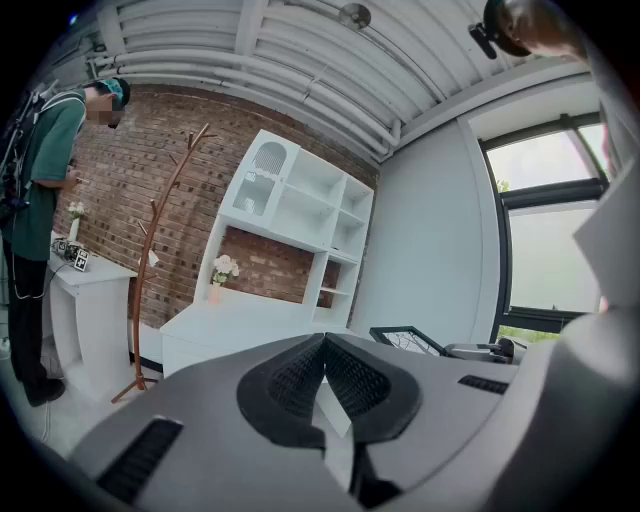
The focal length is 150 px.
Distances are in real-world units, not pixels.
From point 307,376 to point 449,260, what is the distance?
115.1cm

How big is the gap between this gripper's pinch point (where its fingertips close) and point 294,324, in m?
0.851

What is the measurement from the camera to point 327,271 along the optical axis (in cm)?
131.4

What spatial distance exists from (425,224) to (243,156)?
1566mm

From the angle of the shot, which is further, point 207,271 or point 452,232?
point 452,232

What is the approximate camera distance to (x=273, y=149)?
831mm

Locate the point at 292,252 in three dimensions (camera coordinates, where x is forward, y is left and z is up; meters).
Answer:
(1.205, 0.225, 0.040)

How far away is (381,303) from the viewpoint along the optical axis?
1.220 meters

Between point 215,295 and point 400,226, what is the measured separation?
1.500 metres

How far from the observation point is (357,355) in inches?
2.90

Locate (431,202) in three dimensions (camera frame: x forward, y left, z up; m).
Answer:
(1.026, -0.895, 0.445)

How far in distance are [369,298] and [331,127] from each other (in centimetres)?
170.8

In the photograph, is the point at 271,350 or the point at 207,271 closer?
the point at 271,350

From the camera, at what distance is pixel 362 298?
4.661 ft

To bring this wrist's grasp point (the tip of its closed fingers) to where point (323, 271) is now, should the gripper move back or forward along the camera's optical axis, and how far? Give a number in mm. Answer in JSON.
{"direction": "forward", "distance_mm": 867}

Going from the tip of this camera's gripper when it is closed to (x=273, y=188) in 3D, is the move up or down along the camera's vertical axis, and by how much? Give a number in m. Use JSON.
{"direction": "up", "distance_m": 0.463}

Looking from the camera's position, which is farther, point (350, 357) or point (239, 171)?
point (239, 171)

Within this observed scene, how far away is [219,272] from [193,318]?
291 mm

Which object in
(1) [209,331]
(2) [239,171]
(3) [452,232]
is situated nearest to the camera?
(1) [209,331]

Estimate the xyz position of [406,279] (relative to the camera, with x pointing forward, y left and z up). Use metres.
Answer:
(1.084, -0.669, -0.172)

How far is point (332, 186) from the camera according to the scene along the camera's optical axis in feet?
4.001

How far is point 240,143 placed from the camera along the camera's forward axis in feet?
3.318

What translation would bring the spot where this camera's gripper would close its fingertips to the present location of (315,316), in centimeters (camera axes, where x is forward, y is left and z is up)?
(100.0, 4.6, -39.7)

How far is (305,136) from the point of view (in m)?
1.265

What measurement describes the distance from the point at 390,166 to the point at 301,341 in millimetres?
2016

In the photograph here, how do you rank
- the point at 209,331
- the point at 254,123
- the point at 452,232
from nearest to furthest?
the point at 209,331, the point at 452,232, the point at 254,123

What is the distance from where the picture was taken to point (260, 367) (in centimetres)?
6.0
